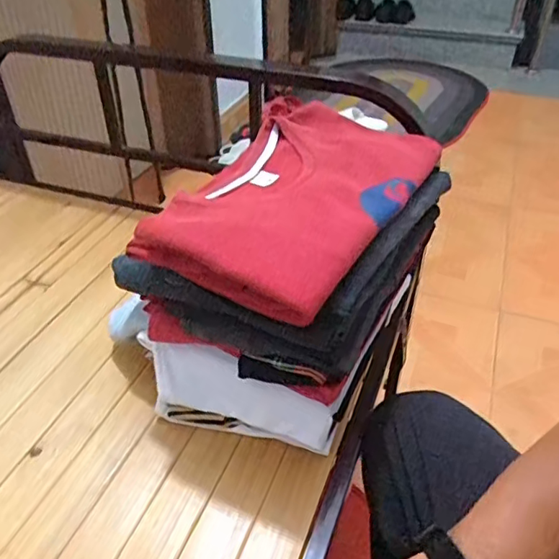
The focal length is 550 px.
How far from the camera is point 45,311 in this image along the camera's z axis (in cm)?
72.5

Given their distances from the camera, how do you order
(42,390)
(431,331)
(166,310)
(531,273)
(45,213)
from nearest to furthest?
1. (166,310)
2. (42,390)
3. (45,213)
4. (431,331)
5. (531,273)

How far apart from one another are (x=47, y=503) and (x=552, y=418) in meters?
0.93

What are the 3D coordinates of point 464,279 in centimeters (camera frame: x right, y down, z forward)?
(49.4, -0.1, 146.5)

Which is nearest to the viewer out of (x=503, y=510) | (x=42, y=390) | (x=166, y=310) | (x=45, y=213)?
(x=503, y=510)

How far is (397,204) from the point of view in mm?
535

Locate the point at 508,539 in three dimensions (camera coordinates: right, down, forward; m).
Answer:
(0.149, 0.169, 0.355)

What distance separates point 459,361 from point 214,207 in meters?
0.89

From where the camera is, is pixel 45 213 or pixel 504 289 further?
pixel 504 289

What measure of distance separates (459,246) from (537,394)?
2.030 feet

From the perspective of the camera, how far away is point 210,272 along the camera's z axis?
1.517 ft

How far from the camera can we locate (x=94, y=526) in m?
0.50

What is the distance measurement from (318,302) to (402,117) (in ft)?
1.21

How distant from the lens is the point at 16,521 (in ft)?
1.65

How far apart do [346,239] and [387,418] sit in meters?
0.20

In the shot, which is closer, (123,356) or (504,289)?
(123,356)

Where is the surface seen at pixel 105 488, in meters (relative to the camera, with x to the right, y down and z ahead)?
(-0.170, 0.203, 0.534)

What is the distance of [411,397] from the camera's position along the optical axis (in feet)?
1.87

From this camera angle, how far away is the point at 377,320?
1.784 feet

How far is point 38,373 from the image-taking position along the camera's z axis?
25.47 inches

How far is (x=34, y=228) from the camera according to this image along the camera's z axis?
2.866 feet

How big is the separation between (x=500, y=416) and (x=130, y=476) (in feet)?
2.56
